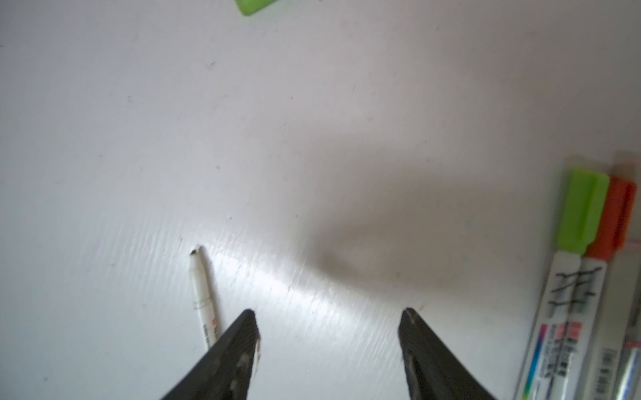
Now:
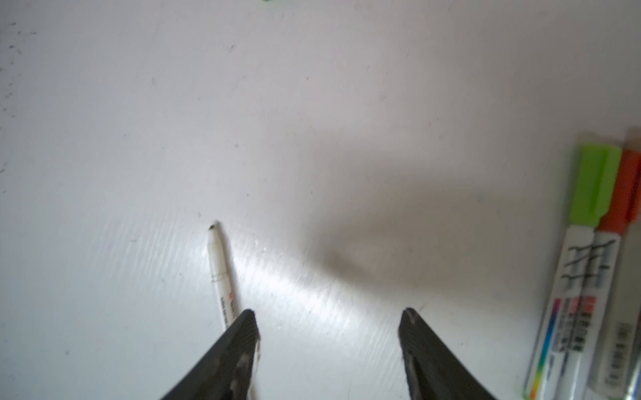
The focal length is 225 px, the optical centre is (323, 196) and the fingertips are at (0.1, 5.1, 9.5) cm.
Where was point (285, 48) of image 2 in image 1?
[271, 60]
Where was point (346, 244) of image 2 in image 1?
[340, 244]
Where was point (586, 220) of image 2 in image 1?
[573, 247]
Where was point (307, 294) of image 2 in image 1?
[301, 296]
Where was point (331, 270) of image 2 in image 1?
[325, 271]
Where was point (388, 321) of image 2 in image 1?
[384, 322]
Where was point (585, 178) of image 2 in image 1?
[573, 204]
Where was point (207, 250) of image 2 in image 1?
[189, 276]
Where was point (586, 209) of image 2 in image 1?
[573, 236]
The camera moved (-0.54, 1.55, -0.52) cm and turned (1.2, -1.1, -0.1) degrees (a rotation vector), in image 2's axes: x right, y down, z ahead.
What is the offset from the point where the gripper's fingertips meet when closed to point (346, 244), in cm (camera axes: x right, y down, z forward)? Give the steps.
Same point in image 1: (340, 244)
Lens distortion: small
Without the rotation = (340, 244) rotated by (-1.2, 1.1, 0.1) degrees = (344, 249)
Disparity in y = 249 − 244 = 5 px, too small to triangulate
Depth ≈ 13.8 cm
Right of the camera = (x − centre x) × depth / focal length = (346 − 323) × 13.8 / 225 = 1.4 cm
Down from the camera = (y − centre y) × depth / focal length = (244 − 196) × 13.8 / 225 = 2.9 cm
Offset = (right, down, depth) − fingertips = (1.4, 2.9, 13.8) − (0.1, 5.1, 9.5) = (1.3, -2.2, 4.3) cm
If I closed now, would that point be between the fingertips? no
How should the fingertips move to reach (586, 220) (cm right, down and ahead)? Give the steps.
Same point in image 1: (573, 247)
Lens distortion: small
Without the rotation = (573, 247) rotated by (-1.2, 1.1, 0.1) degrees = (584, 254)
Disparity in y = 254 − 220 = 34 px
Pixels from centre = 254 − 196 = 58 px
Depth = (focal length × move down − pixels from centre × move ahead) / disparity = (225 × 1.55 − 58 × (-0.52)) / 34 = (348.75 − (-30.16)) / 34 = 378.91 / 34 = 11.1 cm
Right of the camera = (x − centre x) × depth / focal length = (586 − 323) × 11.1 / 225 = 13.0 cm
Down from the camera = (y − centre y) × depth / focal length = (220 − 196) × 11.1 / 225 = 1.2 cm
Offset = (right, down, depth) − fingertips = (13.0, 1.2, 11.1) − (0.1, 5.1, 9.5) = (12.9, -3.9, 1.6) cm
If I closed now, would that point be between the fingertips? no
